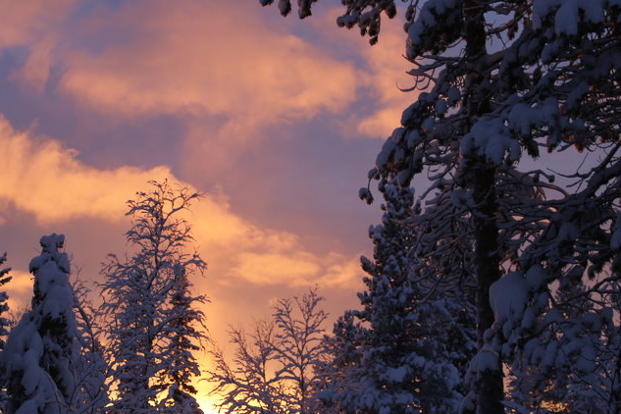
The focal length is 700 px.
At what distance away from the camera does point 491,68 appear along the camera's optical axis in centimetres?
1095

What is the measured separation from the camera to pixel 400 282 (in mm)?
32696

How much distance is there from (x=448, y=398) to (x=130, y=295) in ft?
49.7

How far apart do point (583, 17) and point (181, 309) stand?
25.4 metres

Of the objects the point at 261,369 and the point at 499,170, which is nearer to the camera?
the point at 499,170

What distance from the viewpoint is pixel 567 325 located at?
9066 mm

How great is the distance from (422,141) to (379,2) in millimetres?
2660

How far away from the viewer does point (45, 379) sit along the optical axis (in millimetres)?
15127

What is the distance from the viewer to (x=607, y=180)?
9.86 m

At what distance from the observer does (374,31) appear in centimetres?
1216

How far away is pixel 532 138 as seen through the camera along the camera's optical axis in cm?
905

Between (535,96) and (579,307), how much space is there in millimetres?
3026

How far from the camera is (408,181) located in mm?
10974

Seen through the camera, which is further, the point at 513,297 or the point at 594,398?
the point at 594,398

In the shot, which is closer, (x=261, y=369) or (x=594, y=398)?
(x=594, y=398)

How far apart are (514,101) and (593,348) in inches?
125

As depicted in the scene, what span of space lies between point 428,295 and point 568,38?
510cm

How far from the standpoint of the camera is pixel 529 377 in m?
10.6

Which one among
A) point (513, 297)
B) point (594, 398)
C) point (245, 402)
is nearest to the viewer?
point (513, 297)

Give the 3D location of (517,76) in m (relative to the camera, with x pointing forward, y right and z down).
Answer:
(9.37, 2.55, -1.62)

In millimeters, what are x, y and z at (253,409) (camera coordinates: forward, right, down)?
(25779, -2137, 7582)

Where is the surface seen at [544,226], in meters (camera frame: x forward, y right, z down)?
(10.53, 3.28, 0.30)

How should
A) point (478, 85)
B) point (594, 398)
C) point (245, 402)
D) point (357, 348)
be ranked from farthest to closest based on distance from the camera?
point (357, 348)
point (245, 402)
point (594, 398)
point (478, 85)
